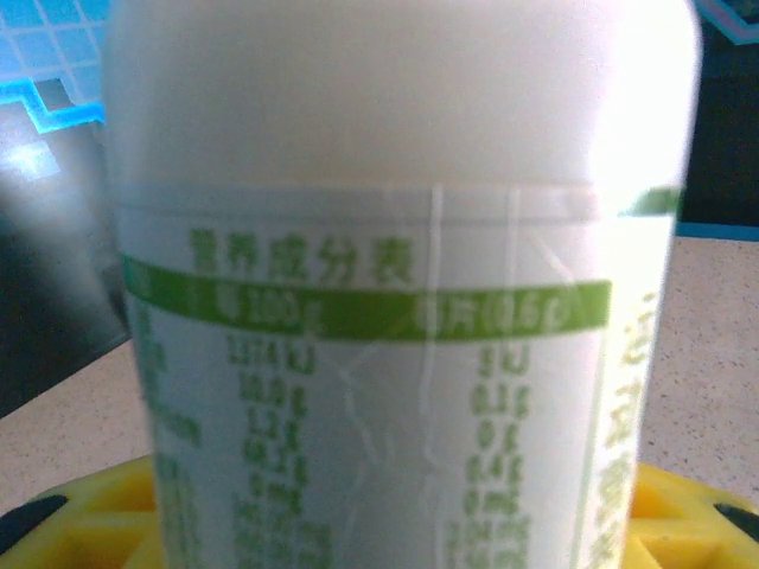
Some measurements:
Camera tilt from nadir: 62°
